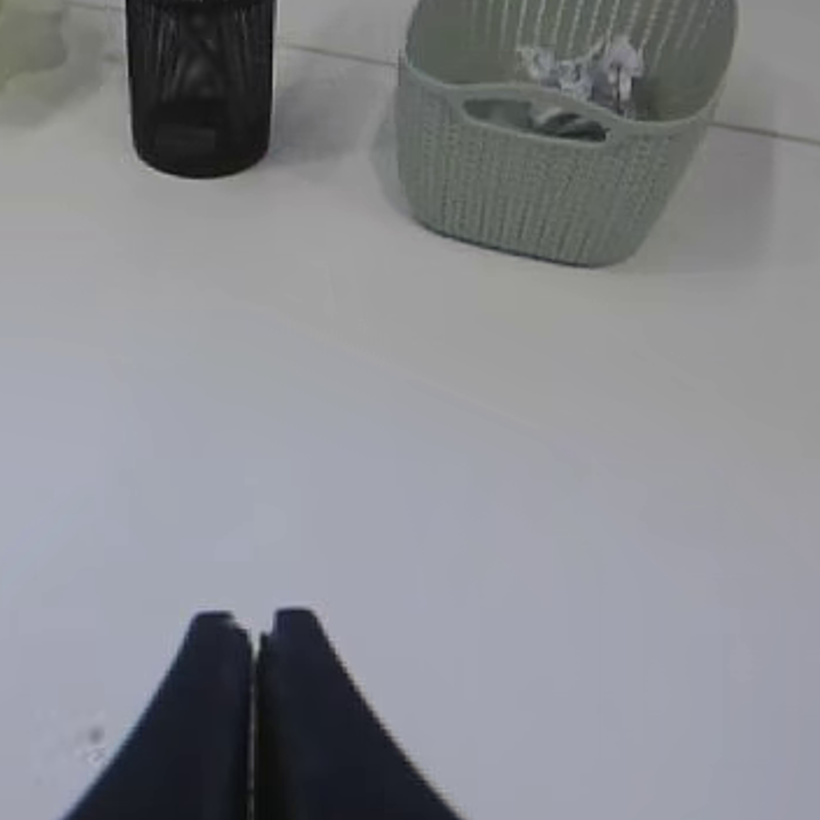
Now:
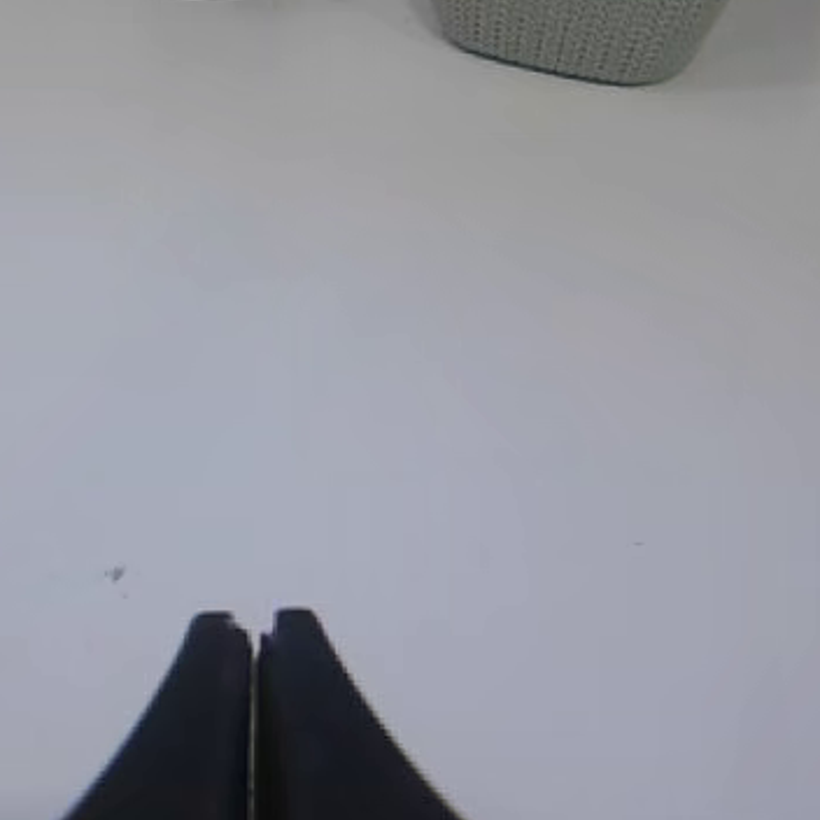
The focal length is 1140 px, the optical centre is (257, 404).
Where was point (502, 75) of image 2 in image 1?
[468, 255]
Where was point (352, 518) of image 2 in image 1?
hidden
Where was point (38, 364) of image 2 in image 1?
[26, 527]
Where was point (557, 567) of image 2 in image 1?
[525, 735]
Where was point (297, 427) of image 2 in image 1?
[274, 592]
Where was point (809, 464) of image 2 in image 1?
[762, 635]
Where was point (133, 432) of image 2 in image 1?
[117, 595]
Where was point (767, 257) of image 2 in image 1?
[718, 432]
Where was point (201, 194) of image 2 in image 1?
[186, 363]
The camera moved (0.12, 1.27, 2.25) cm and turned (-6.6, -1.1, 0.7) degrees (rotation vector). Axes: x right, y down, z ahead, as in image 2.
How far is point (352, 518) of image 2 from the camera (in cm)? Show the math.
Match in image 1: hidden, so can't triangulate
Depth by eye ≈ 39.0 cm
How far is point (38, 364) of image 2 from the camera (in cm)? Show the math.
Match in image 1: (26, 527)
Lens distortion: small
With the camera's turn undone = (26, 527) rotated by (6.6, 1.1, -0.7) degrees = (51, 398)
Disparity in y = 398 - 364 = 34 px
Pixels from centre = 398 - 404 = -6 px
Depth = (focal length × move down - pixels from centre × move ahead) / disparity = (1140 × 1.27 - (-6) × 2.25) / 34 = (1447.8 - (-13.5)) / 34 = 1461.3 / 34 = 43.0 cm
